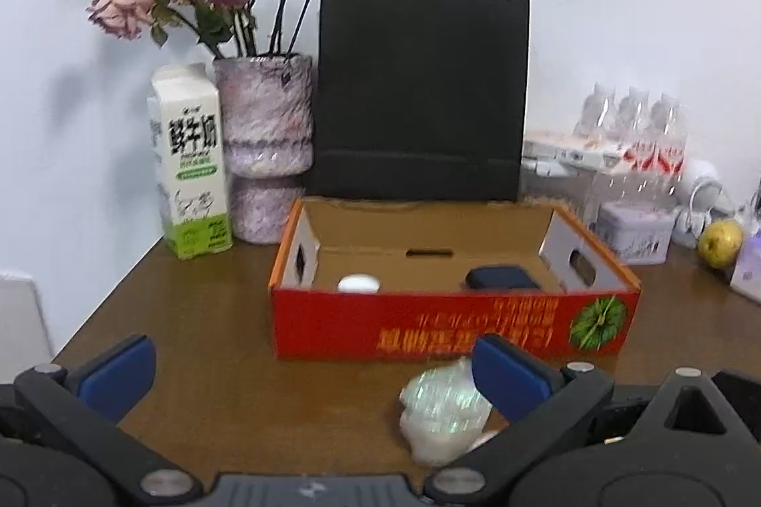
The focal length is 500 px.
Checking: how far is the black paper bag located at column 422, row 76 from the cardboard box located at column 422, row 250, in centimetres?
21.5 cm
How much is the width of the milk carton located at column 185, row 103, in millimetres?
80 mm
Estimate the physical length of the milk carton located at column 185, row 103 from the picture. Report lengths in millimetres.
237 mm
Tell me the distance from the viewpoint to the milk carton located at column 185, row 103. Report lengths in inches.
21.9 in
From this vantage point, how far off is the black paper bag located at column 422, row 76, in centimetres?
56.5 cm
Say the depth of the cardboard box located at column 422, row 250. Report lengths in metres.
0.616 m
